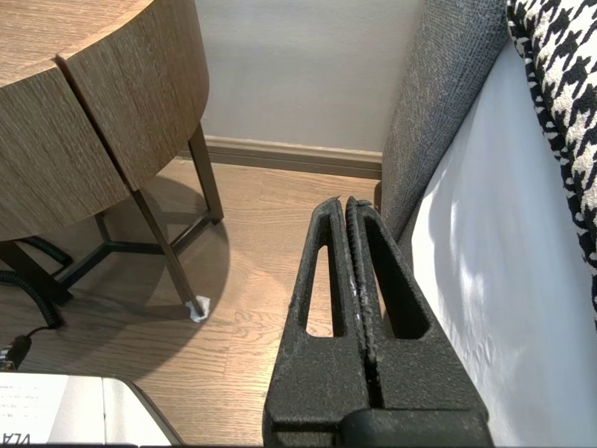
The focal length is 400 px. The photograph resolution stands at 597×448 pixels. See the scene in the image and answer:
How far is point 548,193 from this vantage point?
0.897 ft

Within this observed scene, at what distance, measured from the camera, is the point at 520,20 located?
30.1 cm

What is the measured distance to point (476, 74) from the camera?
377 mm

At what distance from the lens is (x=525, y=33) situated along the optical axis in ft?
0.97
